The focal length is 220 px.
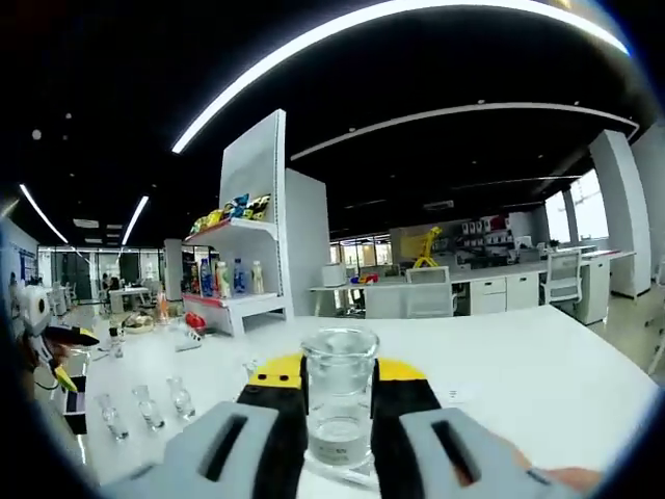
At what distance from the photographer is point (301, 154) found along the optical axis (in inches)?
121.00

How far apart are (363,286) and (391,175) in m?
2.657

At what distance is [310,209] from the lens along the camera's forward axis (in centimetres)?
357.8

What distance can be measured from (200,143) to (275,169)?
7.483ft

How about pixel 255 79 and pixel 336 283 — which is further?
pixel 336 283

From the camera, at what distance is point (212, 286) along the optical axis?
1.071 m

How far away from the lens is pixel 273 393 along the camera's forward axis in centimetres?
6.6

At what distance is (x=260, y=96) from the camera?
186.2 centimetres

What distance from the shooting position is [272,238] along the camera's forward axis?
115.2cm

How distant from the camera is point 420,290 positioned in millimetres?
1033

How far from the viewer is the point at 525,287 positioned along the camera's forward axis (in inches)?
63.92

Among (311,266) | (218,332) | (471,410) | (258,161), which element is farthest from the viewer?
(311,266)

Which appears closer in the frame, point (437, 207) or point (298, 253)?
point (298, 253)

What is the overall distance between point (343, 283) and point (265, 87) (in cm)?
258.5

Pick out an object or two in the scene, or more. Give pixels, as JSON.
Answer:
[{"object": "clear glass reagent bottle", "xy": [339, 411]}]

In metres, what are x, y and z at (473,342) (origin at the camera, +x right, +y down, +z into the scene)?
(0.425, 0.298, 0.569)

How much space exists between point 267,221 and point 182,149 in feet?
6.734

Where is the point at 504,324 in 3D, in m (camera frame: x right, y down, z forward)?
(0.614, 0.281, 0.623)
